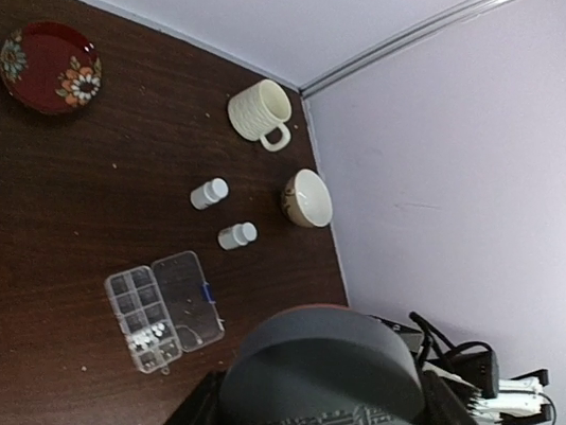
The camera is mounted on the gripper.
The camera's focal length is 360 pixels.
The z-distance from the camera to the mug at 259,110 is 630 millimeters.
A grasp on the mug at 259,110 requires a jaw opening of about 116 millimeters.
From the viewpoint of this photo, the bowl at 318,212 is 723 millimeters away.
